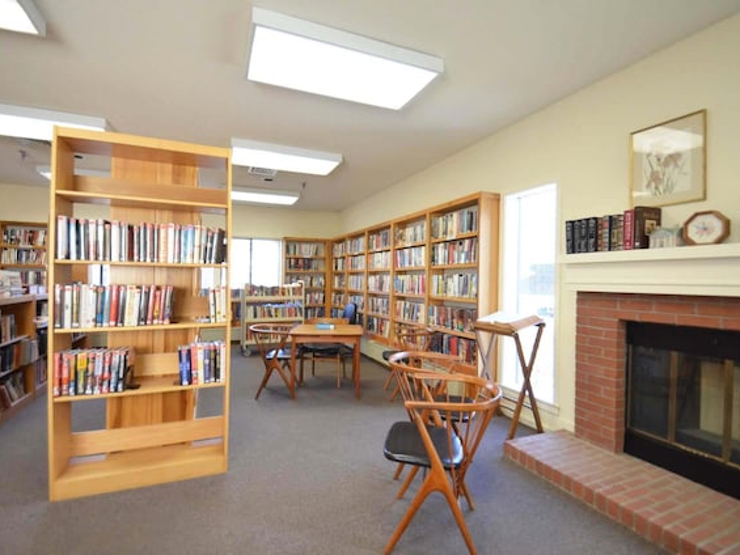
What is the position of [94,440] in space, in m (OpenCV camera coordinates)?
(-1.86, 1.10, 2.46)

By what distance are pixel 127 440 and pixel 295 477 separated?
3.84 ft

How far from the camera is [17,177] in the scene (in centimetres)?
549

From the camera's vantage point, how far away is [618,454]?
103 inches

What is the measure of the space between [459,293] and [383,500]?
8.02 feet

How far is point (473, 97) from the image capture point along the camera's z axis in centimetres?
308

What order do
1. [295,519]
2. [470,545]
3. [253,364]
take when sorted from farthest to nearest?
[253,364] → [295,519] → [470,545]

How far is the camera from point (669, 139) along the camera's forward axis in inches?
95.5

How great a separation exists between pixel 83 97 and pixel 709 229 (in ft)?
15.0

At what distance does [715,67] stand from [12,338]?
600 centimetres

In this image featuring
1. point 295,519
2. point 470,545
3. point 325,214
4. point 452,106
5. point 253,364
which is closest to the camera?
point 470,545

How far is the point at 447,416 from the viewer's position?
1.77 m

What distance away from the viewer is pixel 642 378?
2.68 metres

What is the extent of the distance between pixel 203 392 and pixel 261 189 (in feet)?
10.4

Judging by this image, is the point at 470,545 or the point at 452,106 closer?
the point at 470,545

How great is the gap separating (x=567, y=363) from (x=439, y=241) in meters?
1.99

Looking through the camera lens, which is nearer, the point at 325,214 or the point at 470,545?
the point at 470,545

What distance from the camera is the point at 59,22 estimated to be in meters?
2.17

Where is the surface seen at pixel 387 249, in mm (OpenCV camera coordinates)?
(257, -440, 5809)

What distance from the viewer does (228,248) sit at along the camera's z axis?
253 centimetres

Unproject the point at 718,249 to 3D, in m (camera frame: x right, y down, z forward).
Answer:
(1.85, -0.15, 2.03)

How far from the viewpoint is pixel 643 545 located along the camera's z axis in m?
1.92
